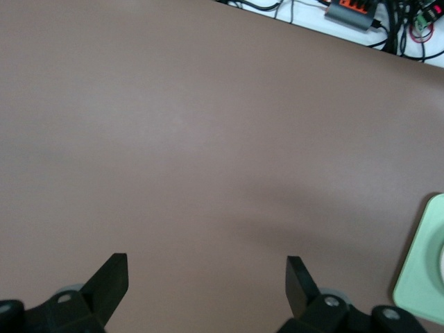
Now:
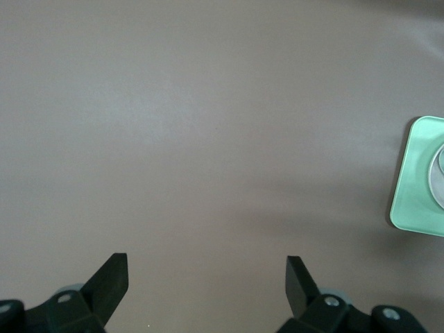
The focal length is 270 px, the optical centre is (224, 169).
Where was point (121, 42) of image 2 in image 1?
[137, 67]
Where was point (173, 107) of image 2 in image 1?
[180, 142]
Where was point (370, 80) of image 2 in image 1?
[391, 147]
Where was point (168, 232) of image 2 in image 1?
[152, 272]
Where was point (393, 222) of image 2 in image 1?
[395, 301]
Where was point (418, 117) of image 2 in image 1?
[438, 193]
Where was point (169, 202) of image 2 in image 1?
[159, 240]
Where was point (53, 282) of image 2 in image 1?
hidden
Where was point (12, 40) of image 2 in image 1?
[27, 49]
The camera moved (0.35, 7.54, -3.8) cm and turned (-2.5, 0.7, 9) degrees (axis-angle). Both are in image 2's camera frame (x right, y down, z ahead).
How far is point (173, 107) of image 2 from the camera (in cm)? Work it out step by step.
Same point in image 1: (180, 142)
Lens distortion: small
With the camera's turn undone = (180, 142) rotated by (2.5, -0.7, -9) degrees = (172, 138)
Parallax in y = 138 − 107 = 31 px
Pixels from centre = 138 − 169 = -31 px
Depth = (focal length × move down − pixels from centre × move ahead) ÷ parallax = (270 × 7.54 − (-31) × (-3.8)) ÷ 31 = (2035.8 − 117.8) ÷ 31 = 1918 ÷ 31 = 61.9 cm
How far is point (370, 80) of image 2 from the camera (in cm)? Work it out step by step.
Same point in image 1: (391, 147)
Lens distortion: small
With the camera's turn undone = (391, 147) rotated by (2.5, -0.7, -9) degrees = (381, 110)
Parallax in y = 110 − 80 = 30 px
Pixels from centre = 110 − 169 = -59 px
Depth = (focal length × move down − pixels from centre × move ahead) ÷ parallax = (270 × 7.54 − (-59) × (-3.8)) ÷ 30 = (2035.8 − 224.2) ÷ 30 = 1811.6 ÷ 30 = 60.4 cm
